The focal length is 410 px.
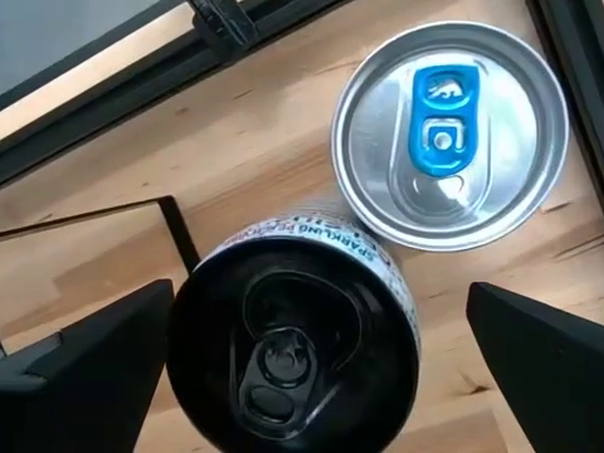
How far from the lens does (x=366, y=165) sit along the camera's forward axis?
0.096 meters

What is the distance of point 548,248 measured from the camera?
0.217 metres

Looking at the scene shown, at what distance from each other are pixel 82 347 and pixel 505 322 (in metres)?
0.086

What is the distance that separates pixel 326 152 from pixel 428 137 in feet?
0.445

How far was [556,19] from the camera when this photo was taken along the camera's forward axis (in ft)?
0.632

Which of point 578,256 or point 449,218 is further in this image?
point 578,256

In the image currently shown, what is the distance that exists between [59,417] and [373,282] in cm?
5.8

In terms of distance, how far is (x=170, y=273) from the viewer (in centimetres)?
25.6

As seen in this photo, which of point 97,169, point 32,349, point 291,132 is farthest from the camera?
point 97,169

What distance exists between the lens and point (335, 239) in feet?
0.279

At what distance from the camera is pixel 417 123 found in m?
0.092

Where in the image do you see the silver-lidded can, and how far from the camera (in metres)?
(452,134), 0.092 metres

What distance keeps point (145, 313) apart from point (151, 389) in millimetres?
19

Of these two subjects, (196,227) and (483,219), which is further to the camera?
(196,227)

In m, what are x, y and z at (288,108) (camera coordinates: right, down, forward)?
(-0.007, -0.065, 0.227)

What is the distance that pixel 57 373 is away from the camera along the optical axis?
2.34 inches

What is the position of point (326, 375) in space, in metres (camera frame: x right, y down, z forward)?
(0.005, 0.032, 0.088)

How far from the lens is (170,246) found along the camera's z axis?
0.832 ft
